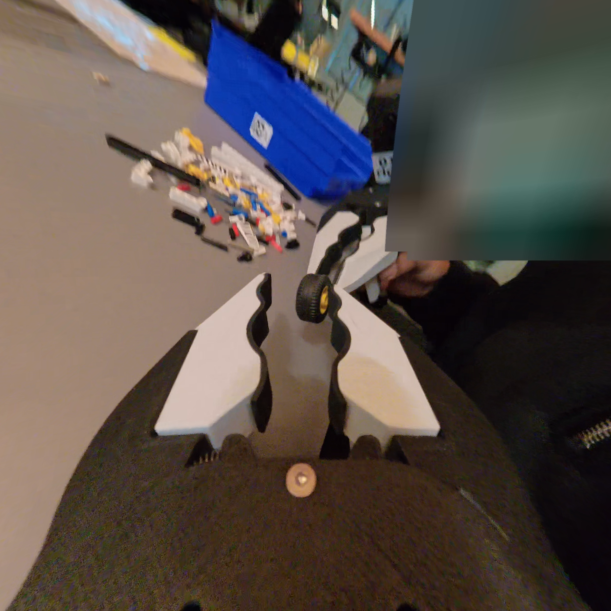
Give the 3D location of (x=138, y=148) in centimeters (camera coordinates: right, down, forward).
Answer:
(-15.8, -14.9, 24.3)

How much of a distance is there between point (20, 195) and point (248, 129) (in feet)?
1.197

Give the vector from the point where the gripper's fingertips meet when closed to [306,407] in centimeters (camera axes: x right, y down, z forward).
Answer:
(0.1, 8.7, 2.9)

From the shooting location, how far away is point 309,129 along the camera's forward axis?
1.249 ft

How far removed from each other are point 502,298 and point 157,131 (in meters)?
0.420

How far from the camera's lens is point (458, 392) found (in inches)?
2.85

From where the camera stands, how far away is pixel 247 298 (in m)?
0.112

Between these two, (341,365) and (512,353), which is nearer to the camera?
(341,365)

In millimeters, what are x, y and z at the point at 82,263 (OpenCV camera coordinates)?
(-138, -26, 159)

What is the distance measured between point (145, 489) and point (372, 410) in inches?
2.10

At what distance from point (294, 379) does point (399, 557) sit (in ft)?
0.498

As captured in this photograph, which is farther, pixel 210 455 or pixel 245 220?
pixel 245 220

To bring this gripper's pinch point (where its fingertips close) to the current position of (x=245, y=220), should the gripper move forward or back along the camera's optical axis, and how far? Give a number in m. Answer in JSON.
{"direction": "forward", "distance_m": 0.126}

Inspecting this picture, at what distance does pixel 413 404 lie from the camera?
0.069 metres

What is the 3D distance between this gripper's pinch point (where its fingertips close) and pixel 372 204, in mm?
123

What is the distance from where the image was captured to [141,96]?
340 mm

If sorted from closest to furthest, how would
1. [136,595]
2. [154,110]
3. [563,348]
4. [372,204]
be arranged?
[136,595] → [563,348] → [372,204] → [154,110]

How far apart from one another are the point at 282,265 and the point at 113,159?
181mm

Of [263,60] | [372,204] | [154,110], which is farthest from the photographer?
[263,60]

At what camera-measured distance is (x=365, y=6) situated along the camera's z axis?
4.302m

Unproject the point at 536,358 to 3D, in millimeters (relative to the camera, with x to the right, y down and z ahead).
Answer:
(157, 36, 174)

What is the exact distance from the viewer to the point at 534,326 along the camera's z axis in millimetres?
194

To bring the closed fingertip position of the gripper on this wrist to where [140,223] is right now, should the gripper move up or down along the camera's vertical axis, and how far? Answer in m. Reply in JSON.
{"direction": "up", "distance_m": 0.051}

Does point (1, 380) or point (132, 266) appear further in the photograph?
point (132, 266)

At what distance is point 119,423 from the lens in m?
0.064

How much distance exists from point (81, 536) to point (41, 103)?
0.346m

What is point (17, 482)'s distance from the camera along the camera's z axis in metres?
0.095
